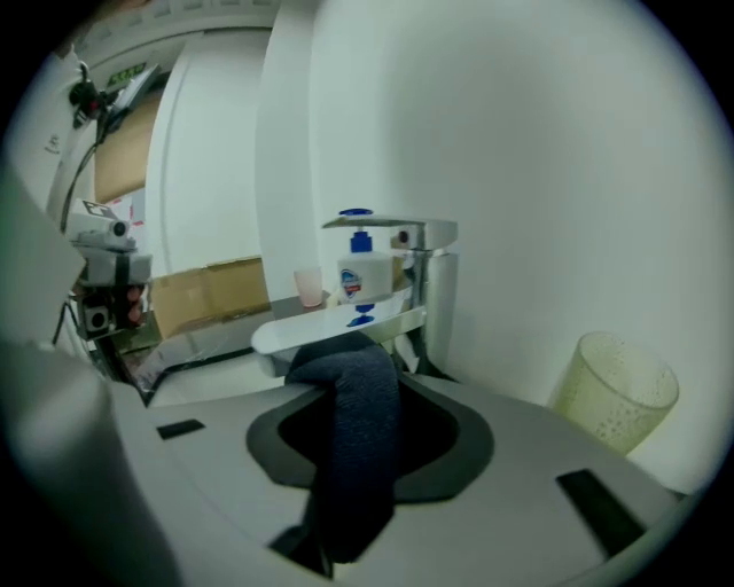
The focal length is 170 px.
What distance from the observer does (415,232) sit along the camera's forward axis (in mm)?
111

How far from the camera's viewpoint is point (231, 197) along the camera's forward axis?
0.696 metres

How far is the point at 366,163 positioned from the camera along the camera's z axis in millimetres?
280

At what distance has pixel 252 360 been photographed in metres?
0.260

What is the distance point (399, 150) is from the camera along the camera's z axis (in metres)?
0.209

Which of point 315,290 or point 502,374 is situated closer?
point 502,374

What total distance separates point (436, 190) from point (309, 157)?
1.966 feet

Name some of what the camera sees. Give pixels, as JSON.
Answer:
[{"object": "dark blue cloth", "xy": [356, 424]}, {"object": "spout", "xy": [343, 323]}]

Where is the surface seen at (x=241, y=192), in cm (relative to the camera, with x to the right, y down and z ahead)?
(-65.6, -51.5, 71.3)

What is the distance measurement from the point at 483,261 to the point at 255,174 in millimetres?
703

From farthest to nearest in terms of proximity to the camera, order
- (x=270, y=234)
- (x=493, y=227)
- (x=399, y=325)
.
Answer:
(x=270, y=234) → (x=493, y=227) → (x=399, y=325)

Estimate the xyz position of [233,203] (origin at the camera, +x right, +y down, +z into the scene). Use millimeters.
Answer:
(-693, -452, 707)

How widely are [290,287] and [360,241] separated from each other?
0.475 m

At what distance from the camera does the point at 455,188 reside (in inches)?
6.29

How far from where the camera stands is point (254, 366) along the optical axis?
0.246 m

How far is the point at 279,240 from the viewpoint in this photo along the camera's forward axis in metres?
0.554

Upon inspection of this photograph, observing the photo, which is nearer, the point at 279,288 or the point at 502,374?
the point at 502,374

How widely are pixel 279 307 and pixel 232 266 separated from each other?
528 mm
